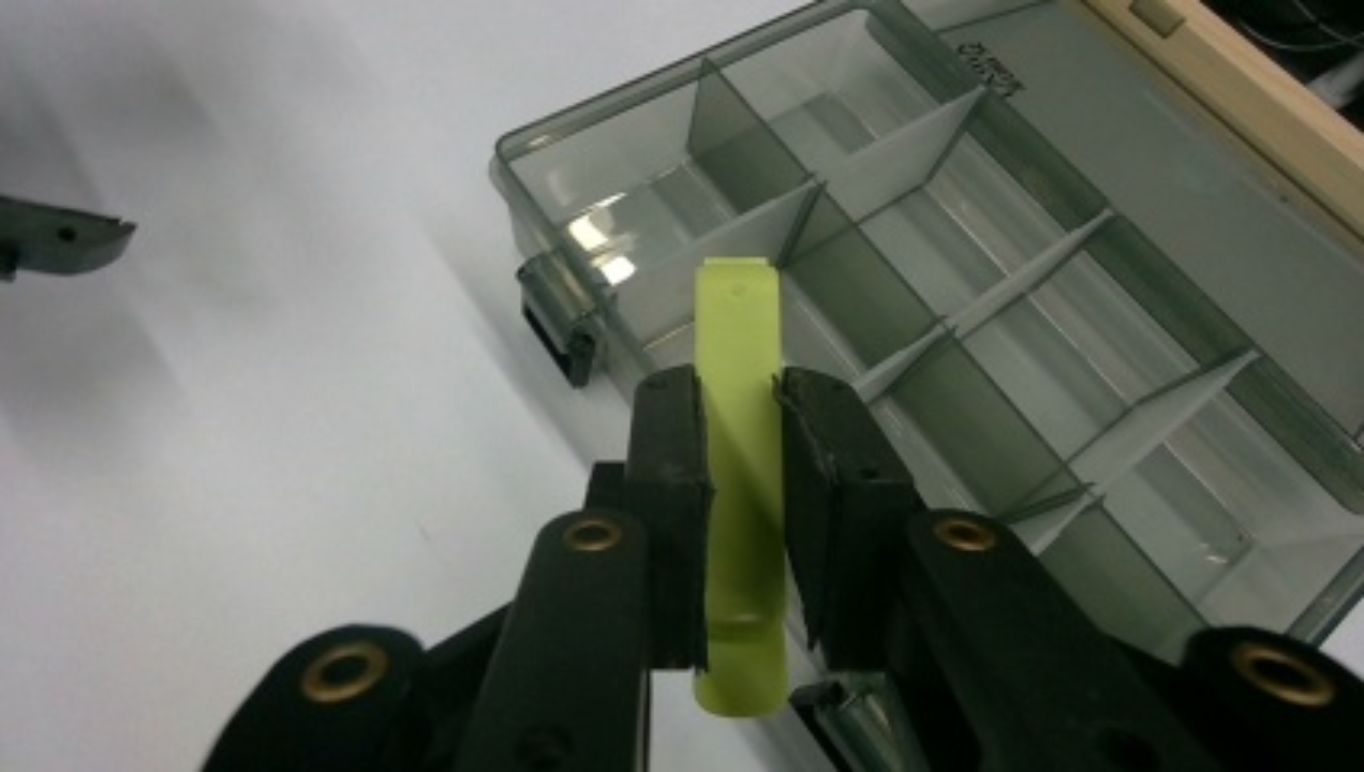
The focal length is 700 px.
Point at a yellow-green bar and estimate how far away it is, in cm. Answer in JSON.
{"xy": [741, 689], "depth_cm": 9.2}
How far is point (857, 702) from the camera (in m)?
0.134
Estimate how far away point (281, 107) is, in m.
0.216
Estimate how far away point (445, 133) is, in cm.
21.9
